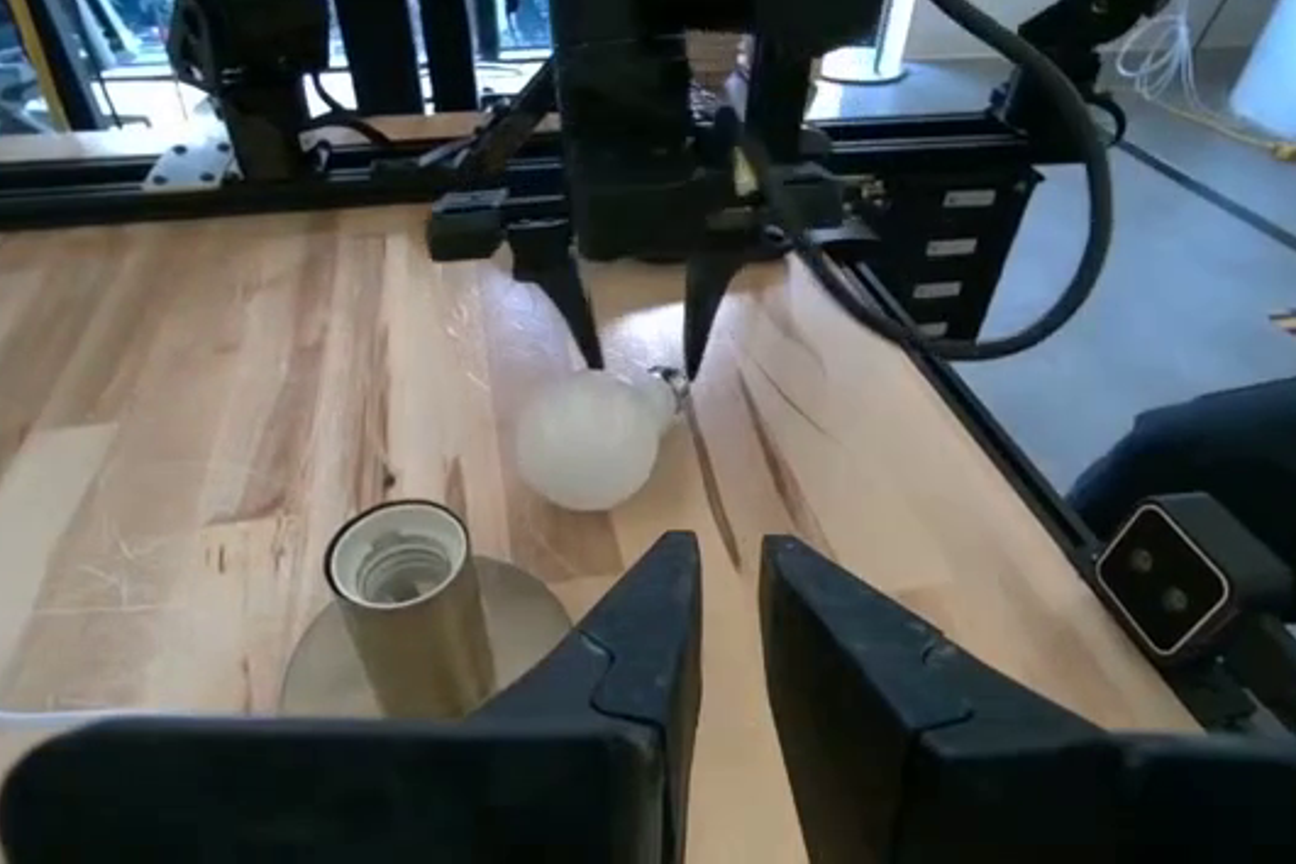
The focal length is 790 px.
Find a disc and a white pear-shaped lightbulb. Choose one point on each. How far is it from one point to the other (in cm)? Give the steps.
Disc: at (325, 691), depth ≈ 26.1 cm
White pear-shaped lightbulb: at (613, 452), depth ≈ 32.2 cm
Difference in the image plane ≈ 12.2 cm
Depth difference = 32.2 - 26.1 = 6.1 cm
Straight-line distance = √(difference in the image plane² + depth difference²) = √(12.2² + 6.1²) = 13.6 cm
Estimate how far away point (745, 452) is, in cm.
36.1
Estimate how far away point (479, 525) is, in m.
0.326
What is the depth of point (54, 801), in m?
0.037
